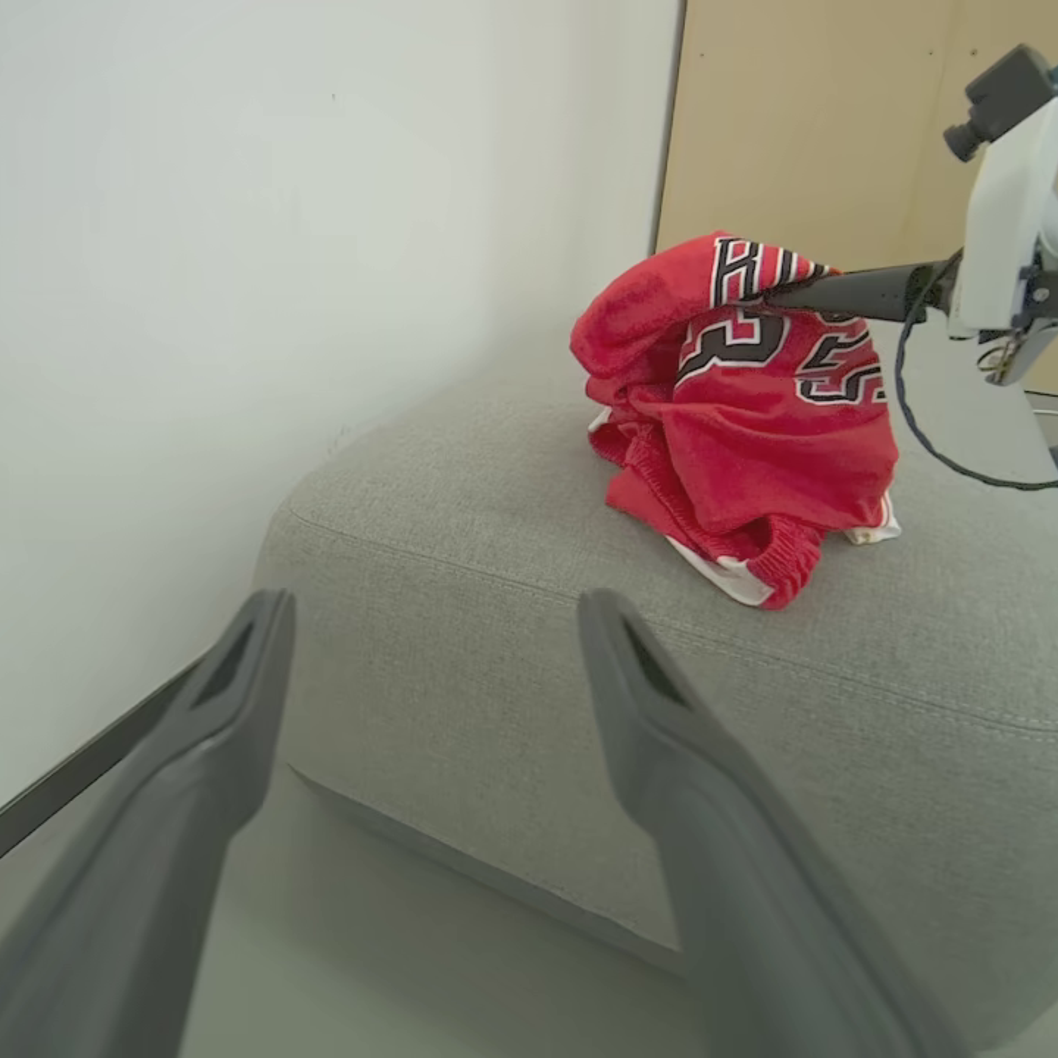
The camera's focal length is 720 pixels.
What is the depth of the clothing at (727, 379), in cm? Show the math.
True size ≈ 20.4 cm
Endpoints: (688, 241), (791, 602)
Size in pixels = √((791 − 688)² + (602 − 241)²) = 375 px
Distance = focal length × true size / size in pixels = 720 × 20.4 / 375 = 39.2 cm
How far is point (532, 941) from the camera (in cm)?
59.2
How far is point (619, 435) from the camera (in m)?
0.501
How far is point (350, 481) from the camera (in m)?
0.543
